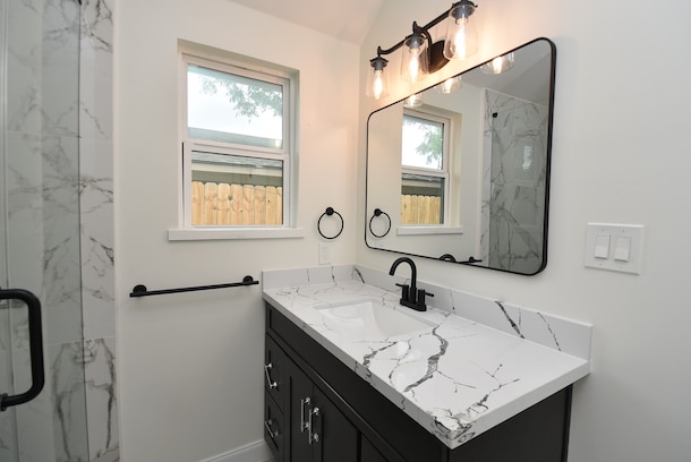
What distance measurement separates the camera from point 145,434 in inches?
57.9

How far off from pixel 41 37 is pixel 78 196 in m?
0.54

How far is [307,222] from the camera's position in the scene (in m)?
1.78

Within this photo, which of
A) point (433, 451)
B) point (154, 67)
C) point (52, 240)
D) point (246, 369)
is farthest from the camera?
point (246, 369)

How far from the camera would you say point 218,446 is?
1634 mm

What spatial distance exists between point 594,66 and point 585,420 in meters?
1.02

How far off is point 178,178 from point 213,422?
1.23m

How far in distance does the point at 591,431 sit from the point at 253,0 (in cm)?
215

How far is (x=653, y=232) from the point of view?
769mm

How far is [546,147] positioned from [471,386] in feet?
2.46

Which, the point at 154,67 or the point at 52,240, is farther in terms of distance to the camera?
the point at 154,67

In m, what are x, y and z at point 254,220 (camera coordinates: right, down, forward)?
(-0.49, -0.06, 1.72)

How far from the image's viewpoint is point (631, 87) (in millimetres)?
799

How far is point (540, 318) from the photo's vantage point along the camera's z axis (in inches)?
39.1

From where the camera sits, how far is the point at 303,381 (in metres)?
1.26

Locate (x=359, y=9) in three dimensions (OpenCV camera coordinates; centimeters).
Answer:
(8, -119, 168)

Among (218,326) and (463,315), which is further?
(218,326)

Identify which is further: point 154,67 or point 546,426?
point 154,67

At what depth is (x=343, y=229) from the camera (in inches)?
74.7

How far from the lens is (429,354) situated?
36.6 inches

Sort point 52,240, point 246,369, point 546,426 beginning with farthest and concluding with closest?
point 246,369 > point 52,240 > point 546,426

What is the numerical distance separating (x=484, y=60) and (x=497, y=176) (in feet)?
1.44

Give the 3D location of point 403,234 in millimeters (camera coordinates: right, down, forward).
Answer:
(300, 20, 1605)
